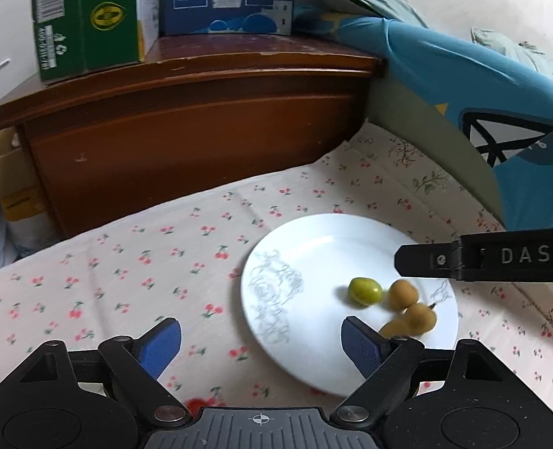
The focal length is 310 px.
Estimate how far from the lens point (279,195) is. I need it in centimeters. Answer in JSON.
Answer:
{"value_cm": 38}
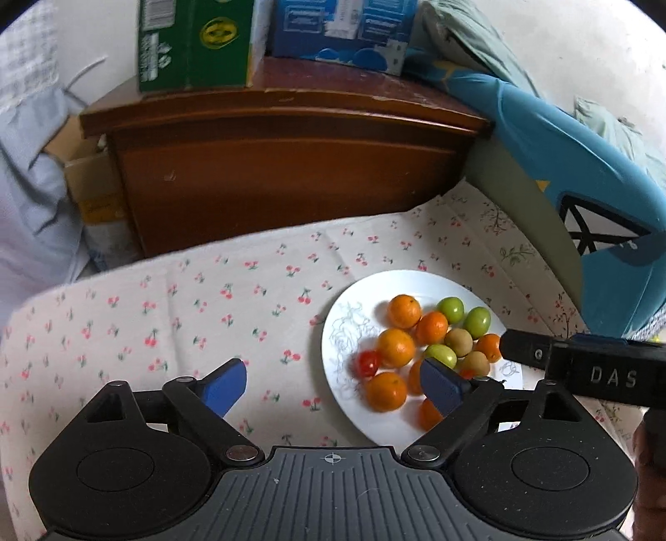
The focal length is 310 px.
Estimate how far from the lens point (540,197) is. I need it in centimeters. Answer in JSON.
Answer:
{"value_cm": 29}
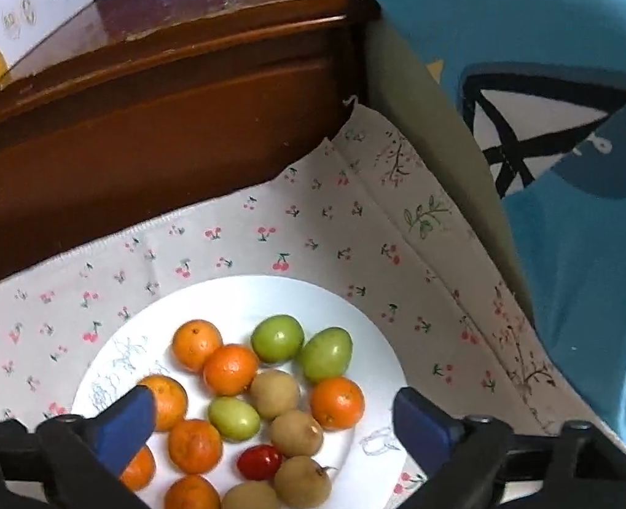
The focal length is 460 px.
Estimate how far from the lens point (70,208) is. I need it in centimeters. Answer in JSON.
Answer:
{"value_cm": 39}
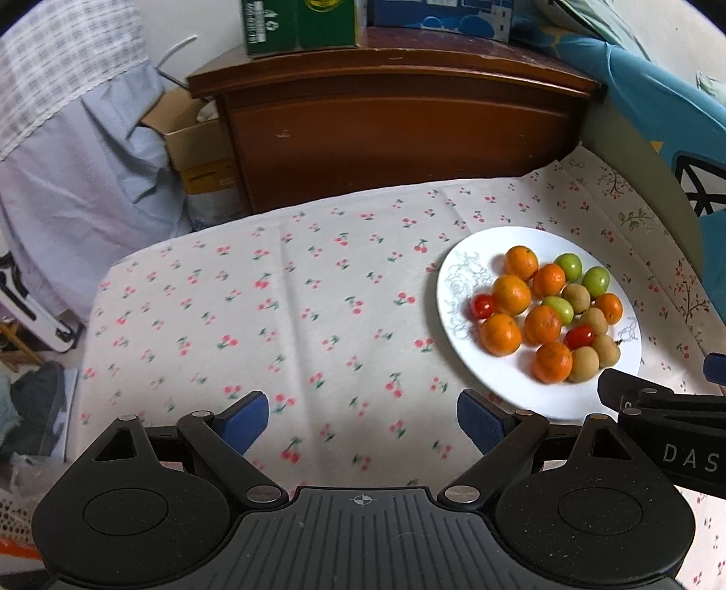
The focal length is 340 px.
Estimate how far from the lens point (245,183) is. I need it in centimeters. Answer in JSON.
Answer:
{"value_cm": 40}
